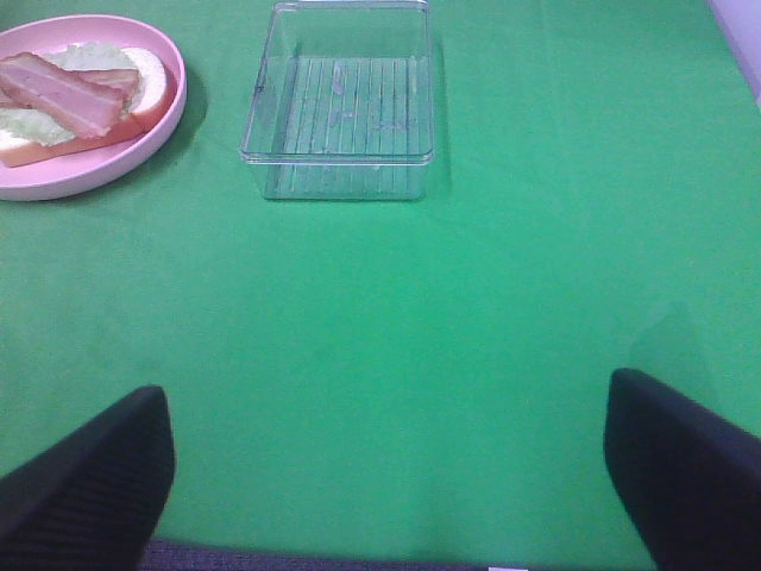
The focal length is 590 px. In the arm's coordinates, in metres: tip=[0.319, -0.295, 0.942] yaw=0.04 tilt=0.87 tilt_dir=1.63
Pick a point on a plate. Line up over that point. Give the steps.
Plate: pixel (67, 175)
Going straight down, the gripper lands at: (378, 526)
Gap right in the image ≈ -0.219 m
Gap up in the image ≈ 0.232 m
Image right, in the arm's axes = (cos(yaw), sin(yaw)) = (cos(0.04), sin(0.04)) = (0.999, 0.040)
Image up, in the arm's axes = (-sin(yaw), cos(yaw)) = (-0.040, 0.999)
Move = gap right · image right + gap up · image up = -0.219 · (0.999, 0.040) + 0.232 · (-0.040, 0.999) = (-0.228, 0.223) m
New position = tip + move = (0.319, -0.295) + (-0.228, 0.223) = (0.091, -0.072) m
Length of the move = √((-0.228)² + 0.223²) = 0.319 m
Lined up before the move (within 0.02 m)? 0.319 ≥ 0.02, so no
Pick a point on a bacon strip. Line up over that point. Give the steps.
Bacon strip: pixel (86, 107)
Going straight down, the gripper lands at: (378, 526)
Gap right in the image ≈ -0.223 m
Gap up in the image ≈ 0.300 m
Image right, in the arm's axes = (cos(yaw), sin(yaw)) = (cos(0.04), sin(0.04)) = (0.999, 0.040)
Image up, in the arm's axes = (-sin(yaw), cos(yaw)) = (-0.040, 0.999)
Move = gap right · image right + gap up · image up = -0.223 · (0.999, 0.040) + 0.300 · (-0.040, 0.999) = (-0.235, 0.291) m
New position = tip + move = (0.319, -0.295) + (-0.235, 0.291) = (0.084, -0.004) m
Length of the move = √((-0.235)² + 0.291²) = 0.374 m
Lined up before the move (within 0.02 m)? 0.374 ≥ 0.02, so no
